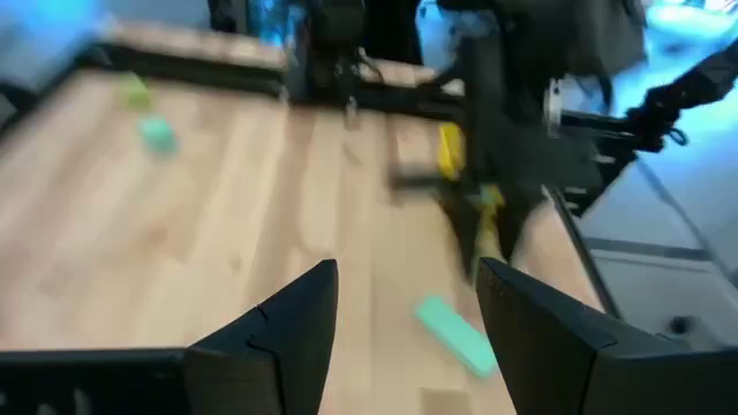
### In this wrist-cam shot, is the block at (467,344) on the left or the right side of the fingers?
Right.

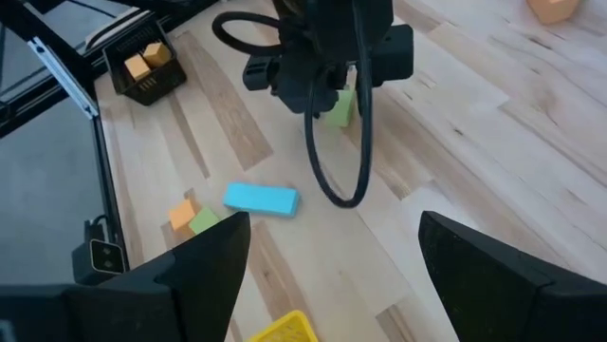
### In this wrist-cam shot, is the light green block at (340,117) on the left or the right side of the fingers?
Right.

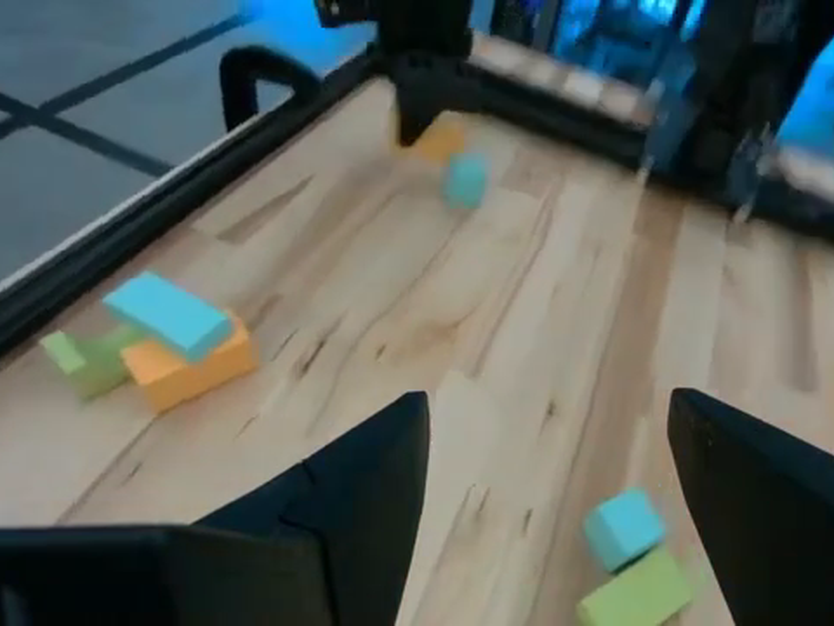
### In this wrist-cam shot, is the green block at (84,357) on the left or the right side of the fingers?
Left.

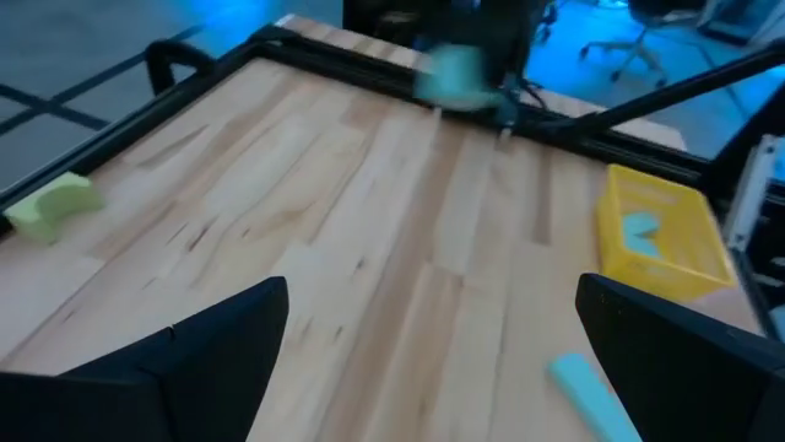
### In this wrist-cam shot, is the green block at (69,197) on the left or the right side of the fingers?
Left.

